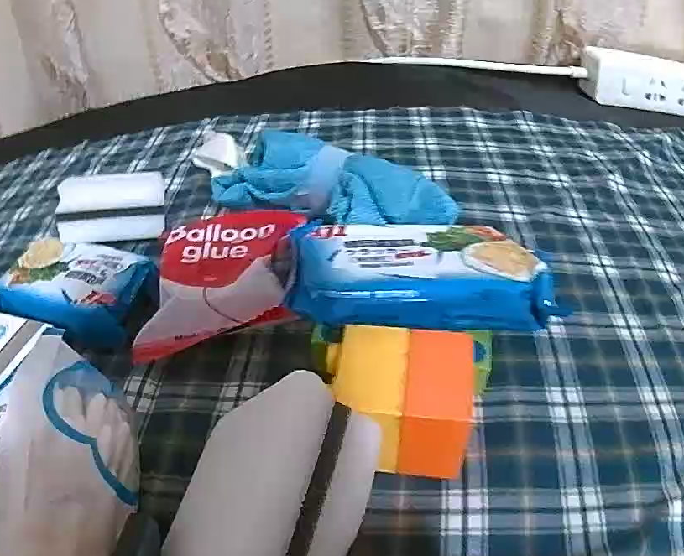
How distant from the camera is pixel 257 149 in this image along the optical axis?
239 millimetres

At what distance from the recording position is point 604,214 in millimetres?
253

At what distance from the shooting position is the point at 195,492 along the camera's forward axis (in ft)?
0.339

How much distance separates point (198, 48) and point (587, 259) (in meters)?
0.359

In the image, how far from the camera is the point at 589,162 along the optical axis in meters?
0.298

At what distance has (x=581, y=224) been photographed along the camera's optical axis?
245 millimetres

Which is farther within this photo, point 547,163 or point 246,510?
point 547,163

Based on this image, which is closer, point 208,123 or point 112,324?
point 112,324

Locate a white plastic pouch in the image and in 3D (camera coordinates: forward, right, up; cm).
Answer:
(61,486), at (10.2, -6.6, -4.8)

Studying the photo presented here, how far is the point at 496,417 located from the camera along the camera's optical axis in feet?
0.528

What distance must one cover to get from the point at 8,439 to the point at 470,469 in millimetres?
131

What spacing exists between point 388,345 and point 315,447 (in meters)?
0.046

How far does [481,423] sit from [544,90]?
0.333 meters

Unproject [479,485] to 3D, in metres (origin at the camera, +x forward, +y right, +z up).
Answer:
(0.142, 0.043, -0.059)

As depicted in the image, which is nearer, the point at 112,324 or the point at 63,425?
the point at 63,425

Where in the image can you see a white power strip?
[665,88]

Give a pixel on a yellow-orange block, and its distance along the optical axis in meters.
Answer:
(407, 402), 0.131 meters

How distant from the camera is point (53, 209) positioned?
30.0cm

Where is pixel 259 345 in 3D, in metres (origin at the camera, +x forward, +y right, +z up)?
(0.190, -0.031, -0.025)

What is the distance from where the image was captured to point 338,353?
0.148 m

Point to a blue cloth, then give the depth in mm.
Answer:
(340, 185), 208 mm
